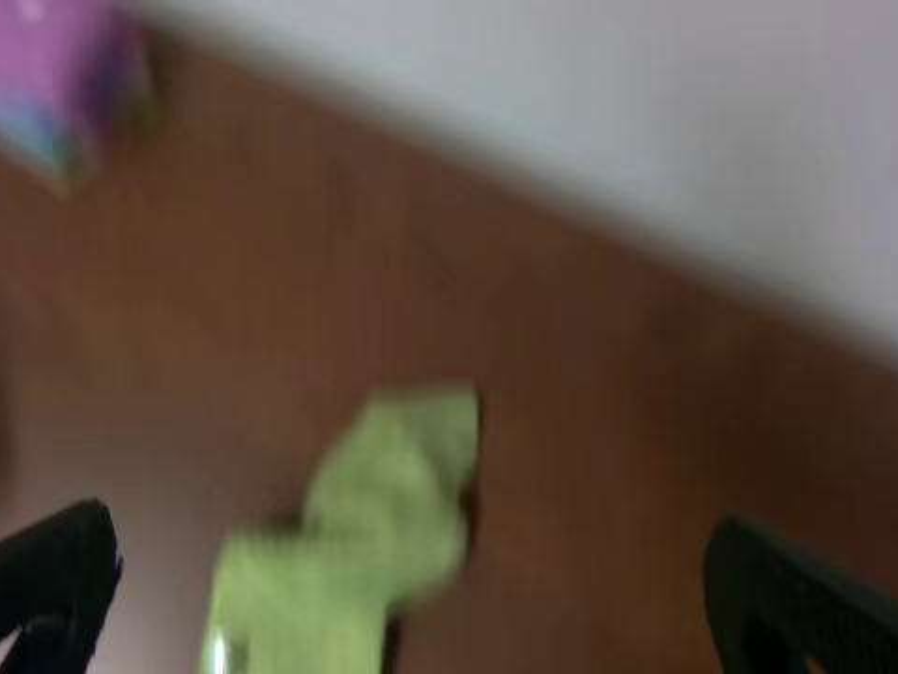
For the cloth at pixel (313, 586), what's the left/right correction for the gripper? Left 7.3 cm.
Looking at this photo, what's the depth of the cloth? 46.2 cm.
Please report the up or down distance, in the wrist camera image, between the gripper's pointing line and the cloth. Down 29.6 cm.
